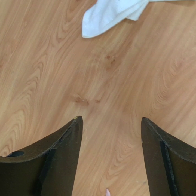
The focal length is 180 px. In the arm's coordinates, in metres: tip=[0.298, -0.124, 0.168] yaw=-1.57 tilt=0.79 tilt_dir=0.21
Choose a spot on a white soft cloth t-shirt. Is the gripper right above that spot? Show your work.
White soft cloth t-shirt: pixel (112, 14)
Where the gripper would land: (131, 101)
Error right in the picture ≈ -0.028 m
Error up in the picture ≈ 0.133 m
Picture right, in the arm's axes = (cos(yaw), sin(yaw)) = (cos(-1.57), sin(-1.57)) = (0.001, -1.000)
Picture up, in the arm's axes = (-sin(yaw), cos(yaw)) = (1.000, 0.001)
Move = error right × picture right + error up × picture up = -0.028 × (0.001, -1.000) + 0.133 × (1.000, 0.001) = (0.133, 0.028) m
Target = tip + move = (0.298, -0.124) + (0.133, 0.028) = (0.431, -0.096) m
Distance to move = √(0.133² + 0.028²) = 0.136 m
Lined up (within 0.02 m)? 0.136 ≥ 0.02, so no
